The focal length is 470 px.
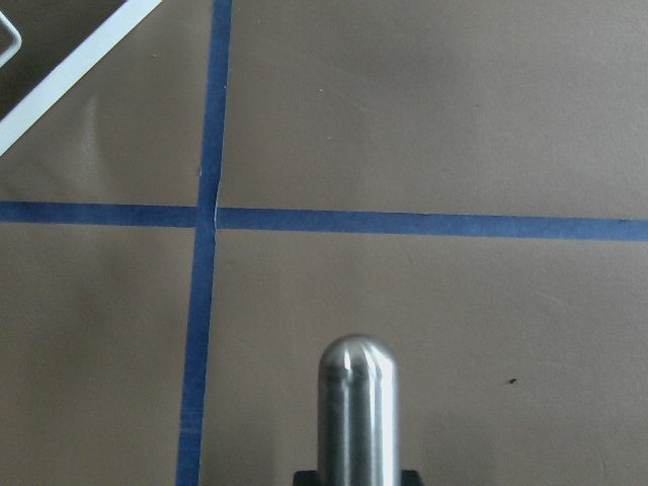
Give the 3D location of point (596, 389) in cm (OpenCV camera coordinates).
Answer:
(11.5, 6.0, 19.8)

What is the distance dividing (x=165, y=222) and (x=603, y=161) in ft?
0.655

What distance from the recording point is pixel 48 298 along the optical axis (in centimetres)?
20.9

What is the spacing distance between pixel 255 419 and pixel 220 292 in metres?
0.056

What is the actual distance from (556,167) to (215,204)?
0.508 ft

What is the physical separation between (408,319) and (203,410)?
0.315 feet

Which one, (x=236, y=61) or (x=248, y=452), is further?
(x=236, y=61)

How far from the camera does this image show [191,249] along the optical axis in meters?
0.211

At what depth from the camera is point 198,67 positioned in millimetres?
223

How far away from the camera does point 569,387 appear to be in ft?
0.649

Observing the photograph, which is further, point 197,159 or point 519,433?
point 197,159

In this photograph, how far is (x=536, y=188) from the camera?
0.211m

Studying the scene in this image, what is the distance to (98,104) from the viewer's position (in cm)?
22.2

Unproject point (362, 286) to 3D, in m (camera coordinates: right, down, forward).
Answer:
(0.017, 0.018, 0.206)

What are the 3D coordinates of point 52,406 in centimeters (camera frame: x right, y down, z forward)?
(-11.7, 6.9, 20.2)

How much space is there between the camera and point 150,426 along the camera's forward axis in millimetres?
199

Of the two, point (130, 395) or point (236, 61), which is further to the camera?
point (236, 61)

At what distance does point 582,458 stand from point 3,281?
0.856 ft

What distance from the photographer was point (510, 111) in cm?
21.6

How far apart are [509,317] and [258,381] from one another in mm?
111

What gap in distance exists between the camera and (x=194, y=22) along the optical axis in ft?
0.744
